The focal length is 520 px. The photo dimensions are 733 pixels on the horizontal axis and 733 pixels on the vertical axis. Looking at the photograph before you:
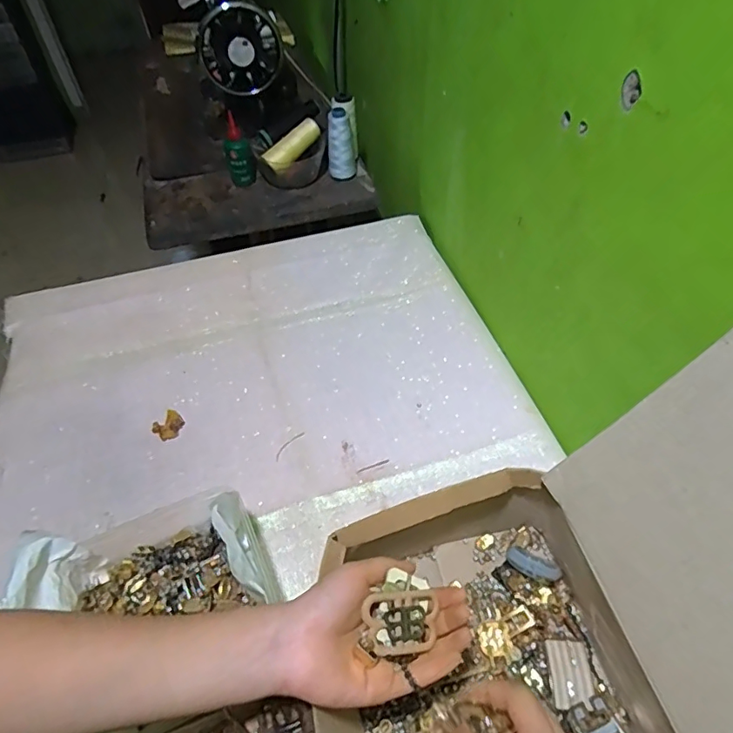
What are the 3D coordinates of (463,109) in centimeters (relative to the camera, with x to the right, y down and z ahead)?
(11.4, -30.2, 60.7)

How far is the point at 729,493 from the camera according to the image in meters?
0.31

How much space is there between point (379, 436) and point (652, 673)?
0.32 meters

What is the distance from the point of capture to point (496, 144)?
559 millimetres

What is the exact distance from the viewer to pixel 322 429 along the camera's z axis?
0.59m

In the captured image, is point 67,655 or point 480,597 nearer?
point 67,655

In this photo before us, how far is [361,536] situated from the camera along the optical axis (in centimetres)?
40.9

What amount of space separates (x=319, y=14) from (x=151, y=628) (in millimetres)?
1190

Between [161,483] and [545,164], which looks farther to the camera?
[161,483]

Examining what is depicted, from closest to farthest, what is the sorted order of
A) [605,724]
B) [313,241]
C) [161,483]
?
1. [605,724]
2. [161,483]
3. [313,241]

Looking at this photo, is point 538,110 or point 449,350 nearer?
point 538,110

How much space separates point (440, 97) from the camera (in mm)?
652

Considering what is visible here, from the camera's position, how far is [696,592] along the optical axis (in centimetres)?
31.7

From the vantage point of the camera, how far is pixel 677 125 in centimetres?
32.8

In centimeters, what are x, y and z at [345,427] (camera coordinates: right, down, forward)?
(-2.4, 7.0, 58.8)

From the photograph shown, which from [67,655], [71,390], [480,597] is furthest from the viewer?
[71,390]

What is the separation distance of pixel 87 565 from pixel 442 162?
2.042 feet

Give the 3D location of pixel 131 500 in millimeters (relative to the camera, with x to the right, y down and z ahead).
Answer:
(-248, 141, 547)

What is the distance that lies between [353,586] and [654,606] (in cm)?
19.7

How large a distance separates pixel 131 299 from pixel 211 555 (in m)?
0.41

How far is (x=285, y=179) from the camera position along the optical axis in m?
0.87

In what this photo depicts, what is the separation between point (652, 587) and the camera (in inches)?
13.37
